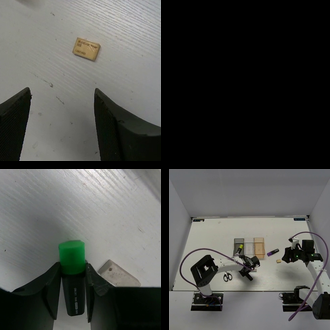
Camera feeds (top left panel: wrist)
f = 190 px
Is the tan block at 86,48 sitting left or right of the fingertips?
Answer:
right
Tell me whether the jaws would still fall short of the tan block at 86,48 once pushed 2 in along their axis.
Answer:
yes
